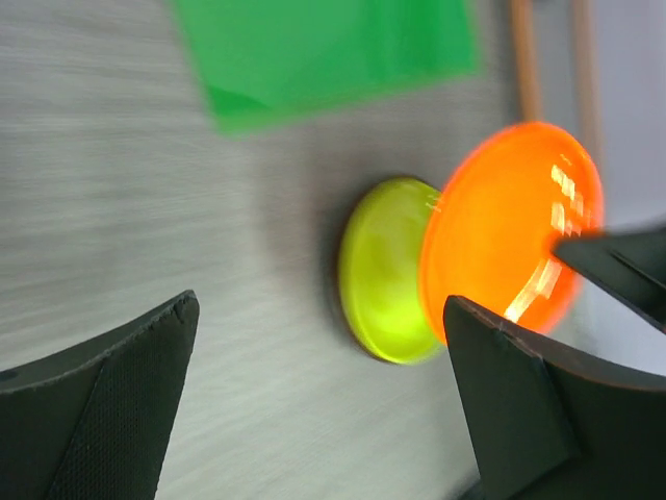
**Question:** Next: the spot at pixel (571, 283) or the spot at pixel (131, 276), which is closer to the camera?
**Answer:** The spot at pixel (131, 276).

**Question:** Next: the spot at pixel (365, 276) or the spot at pixel (31, 100), which is closer to the camera?
**Answer:** The spot at pixel (31, 100).

**Question:** Next: the spot at pixel (431, 388) or the spot at pixel (349, 298), which is closer to the camera?
**Answer:** The spot at pixel (349, 298).

